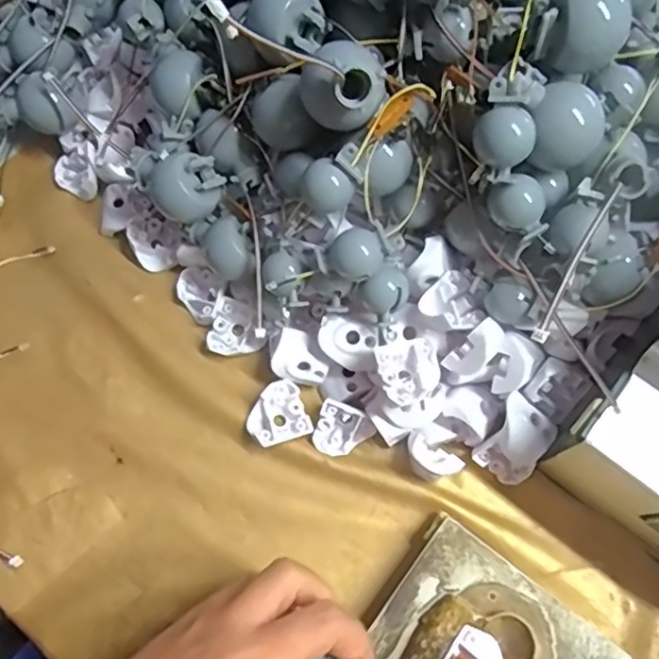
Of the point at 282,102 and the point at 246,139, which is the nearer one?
the point at 282,102

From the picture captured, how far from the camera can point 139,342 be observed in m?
0.368

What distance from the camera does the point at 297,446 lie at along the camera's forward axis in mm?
341

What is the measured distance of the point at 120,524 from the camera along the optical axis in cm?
33.1

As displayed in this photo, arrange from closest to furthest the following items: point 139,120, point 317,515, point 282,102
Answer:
point 282,102 < point 317,515 < point 139,120

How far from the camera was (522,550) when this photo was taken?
32.4cm

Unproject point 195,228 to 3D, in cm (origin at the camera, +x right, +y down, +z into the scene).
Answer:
(-7.5, -5.7, 34.8)

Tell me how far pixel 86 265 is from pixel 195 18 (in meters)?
0.160

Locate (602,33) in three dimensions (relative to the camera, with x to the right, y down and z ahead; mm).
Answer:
(112, -121, 253)

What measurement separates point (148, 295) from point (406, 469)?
186mm

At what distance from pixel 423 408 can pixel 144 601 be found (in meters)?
0.173

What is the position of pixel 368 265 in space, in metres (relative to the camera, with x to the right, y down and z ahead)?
(0.019, -0.030, 0.293)

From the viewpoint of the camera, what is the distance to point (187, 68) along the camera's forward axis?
0.332 metres

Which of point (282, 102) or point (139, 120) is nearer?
point (282, 102)

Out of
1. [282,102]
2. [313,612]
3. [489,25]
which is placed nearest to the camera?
[313,612]

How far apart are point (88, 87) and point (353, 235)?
252 mm

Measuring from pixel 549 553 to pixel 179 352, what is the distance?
0.231 m

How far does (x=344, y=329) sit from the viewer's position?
325mm

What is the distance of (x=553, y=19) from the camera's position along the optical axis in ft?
0.829

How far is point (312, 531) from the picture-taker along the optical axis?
0.330 m

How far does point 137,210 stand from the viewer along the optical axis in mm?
378

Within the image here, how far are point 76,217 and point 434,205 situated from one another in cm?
23.8

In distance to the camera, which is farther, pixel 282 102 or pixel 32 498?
pixel 32 498
